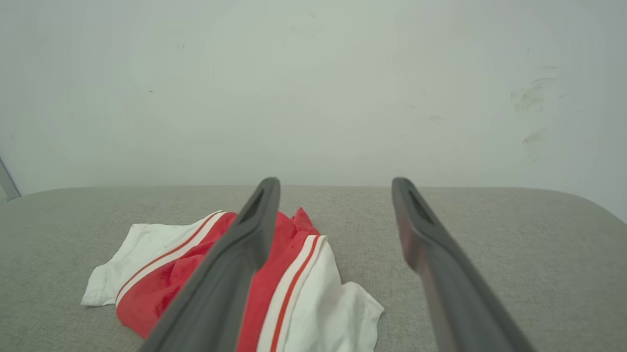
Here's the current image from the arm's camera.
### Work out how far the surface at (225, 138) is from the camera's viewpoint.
71.7 cm

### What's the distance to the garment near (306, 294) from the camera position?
19.9 cm

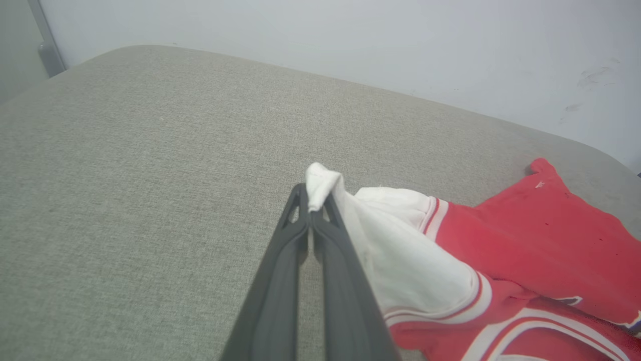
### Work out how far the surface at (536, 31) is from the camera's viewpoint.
57.0 cm

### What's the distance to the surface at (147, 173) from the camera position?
21.1 cm

